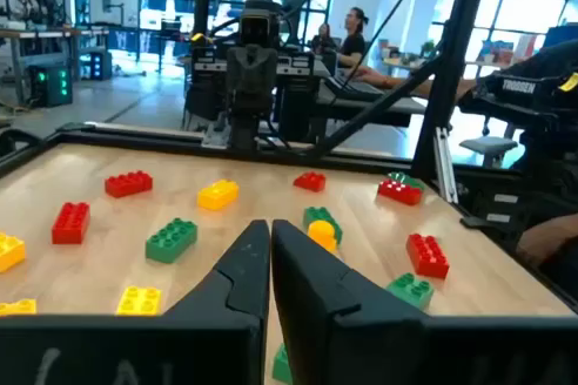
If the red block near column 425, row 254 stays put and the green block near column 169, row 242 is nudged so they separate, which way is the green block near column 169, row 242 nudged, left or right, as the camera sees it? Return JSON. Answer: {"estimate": "left"}
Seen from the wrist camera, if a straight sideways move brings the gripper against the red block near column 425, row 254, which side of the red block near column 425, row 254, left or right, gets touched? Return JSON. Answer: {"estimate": "left"}
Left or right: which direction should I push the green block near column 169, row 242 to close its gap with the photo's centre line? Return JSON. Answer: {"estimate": "right"}
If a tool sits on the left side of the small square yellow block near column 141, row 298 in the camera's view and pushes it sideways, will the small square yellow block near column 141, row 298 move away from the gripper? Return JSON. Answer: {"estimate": "no"}
